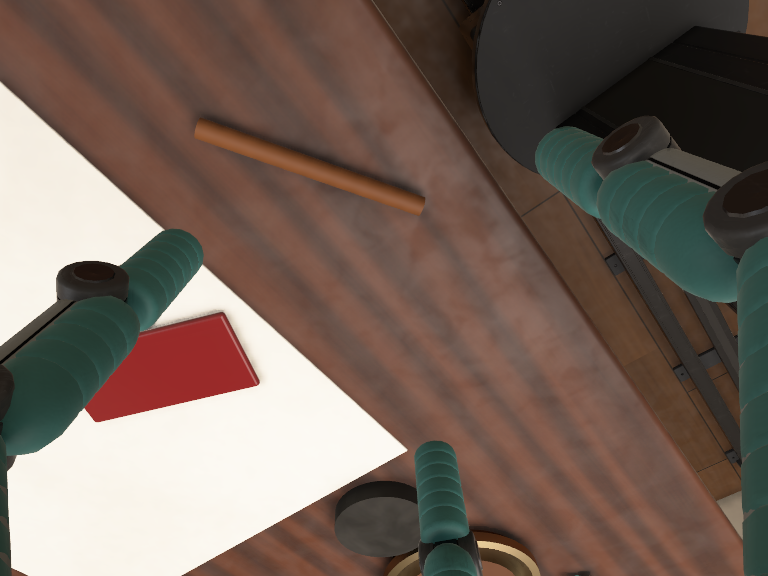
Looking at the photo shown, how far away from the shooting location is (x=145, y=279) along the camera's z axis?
0.420ft

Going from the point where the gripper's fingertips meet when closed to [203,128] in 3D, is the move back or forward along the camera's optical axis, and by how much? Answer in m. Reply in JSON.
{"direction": "forward", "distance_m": 0.211}

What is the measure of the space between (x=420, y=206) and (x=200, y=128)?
0.571ft

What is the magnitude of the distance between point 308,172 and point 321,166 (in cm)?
1.1

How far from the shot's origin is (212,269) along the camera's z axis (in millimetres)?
455

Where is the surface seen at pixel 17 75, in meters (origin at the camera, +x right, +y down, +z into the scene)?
(-0.260, -0.151, 0.369)

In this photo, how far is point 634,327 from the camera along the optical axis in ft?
4.728

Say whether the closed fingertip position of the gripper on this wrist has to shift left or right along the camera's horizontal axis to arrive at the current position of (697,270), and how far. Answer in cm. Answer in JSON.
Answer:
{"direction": "right", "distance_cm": 4.4}

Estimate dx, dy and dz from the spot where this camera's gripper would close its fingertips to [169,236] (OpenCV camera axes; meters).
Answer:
(-0.064, -0.020, -0.017)

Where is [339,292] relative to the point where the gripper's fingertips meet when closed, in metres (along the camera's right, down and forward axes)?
(-0.043, -0.002, 0.304)

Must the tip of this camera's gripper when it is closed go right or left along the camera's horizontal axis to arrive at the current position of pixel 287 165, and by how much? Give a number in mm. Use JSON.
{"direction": "left", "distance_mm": 75}

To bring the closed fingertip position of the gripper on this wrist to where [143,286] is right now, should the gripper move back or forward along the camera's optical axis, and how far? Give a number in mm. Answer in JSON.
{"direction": "back", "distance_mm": 41}

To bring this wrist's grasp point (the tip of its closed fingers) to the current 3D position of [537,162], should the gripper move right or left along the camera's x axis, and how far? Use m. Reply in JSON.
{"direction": "right", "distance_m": 0.041}

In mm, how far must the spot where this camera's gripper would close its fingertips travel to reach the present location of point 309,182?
273

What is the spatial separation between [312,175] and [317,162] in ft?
0.035

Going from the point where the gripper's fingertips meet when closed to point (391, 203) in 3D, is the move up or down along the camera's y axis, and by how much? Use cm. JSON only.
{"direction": "up", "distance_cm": 7.3}

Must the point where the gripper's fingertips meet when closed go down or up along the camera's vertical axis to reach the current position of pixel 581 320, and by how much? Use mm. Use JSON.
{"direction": "down", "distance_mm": 25}

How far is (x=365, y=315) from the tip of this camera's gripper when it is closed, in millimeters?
320

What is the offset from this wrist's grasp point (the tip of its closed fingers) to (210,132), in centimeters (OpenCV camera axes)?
(-12.9, -11.9, 21.2)

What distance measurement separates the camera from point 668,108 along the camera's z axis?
710mm
